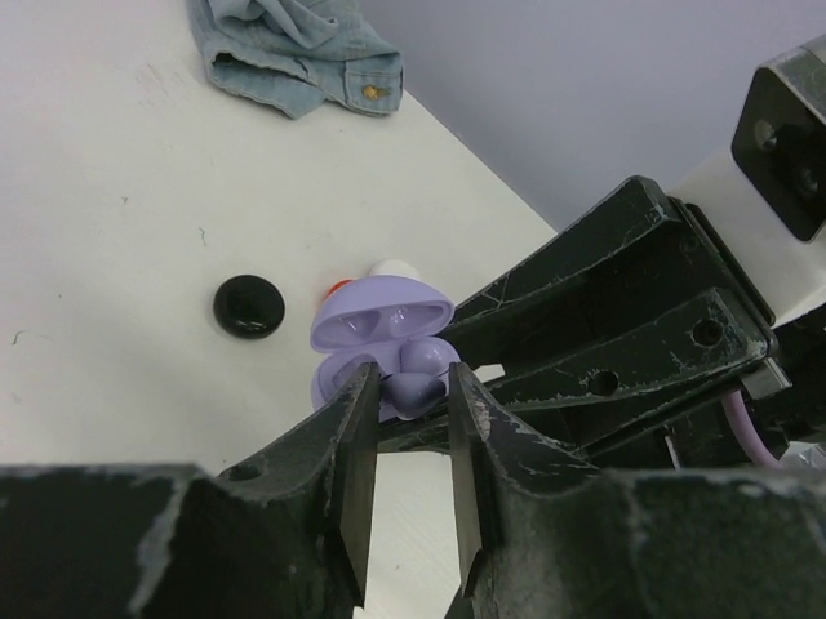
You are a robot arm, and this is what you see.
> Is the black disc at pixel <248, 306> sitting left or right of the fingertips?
Left, as far as I can tell.
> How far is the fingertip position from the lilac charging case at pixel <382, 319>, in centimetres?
Distance is 1.9 cm.
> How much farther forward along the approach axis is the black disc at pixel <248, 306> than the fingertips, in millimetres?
About 144 mm.
